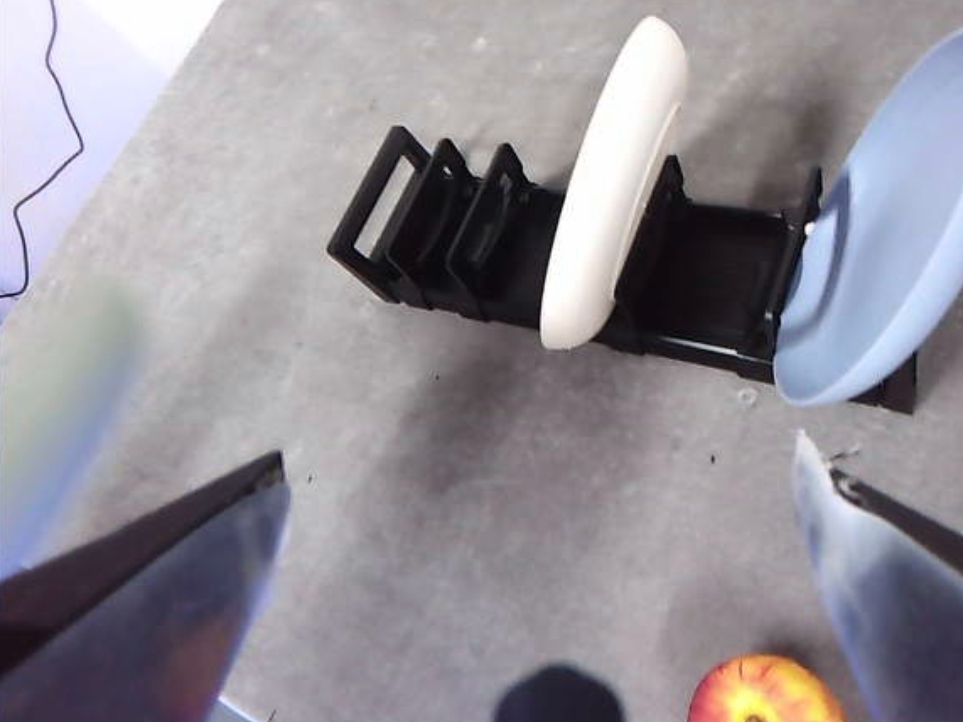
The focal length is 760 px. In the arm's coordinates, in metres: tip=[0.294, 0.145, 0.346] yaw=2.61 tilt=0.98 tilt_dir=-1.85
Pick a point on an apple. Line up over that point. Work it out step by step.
Apple: pixel (766, 699)
Where the gripper would land: (747, 685)
Offset right in the picture ≈ 0.008 m
Offset up in the picture ≈ -0.006 m
Picture right, in the arm's axes = (cos(yaw), sin(yaw)) = (cos(2.61), sin(2.61)) = (-0.862, 0.507)
Picture up, in the arm's axes = (-sin(yaw), cos(yaw)) = (-0.507, -0.862)
Move = offset right × picture right + offset up × picture up = 0.008 × (-0.862, 0.507) + (-0.006) × (-0.507, -0.862) = (-0.004, 0.009) m
Goal = tip + move = (0.294, 0.145) + (-0.004, 0.009) = (0.290, 0.154) m
Distance to move = √((-0.004)² + 0.009²) = 0.010 m
Lined up already (within 0.02 m)? 0.010 < 0.02, so yes
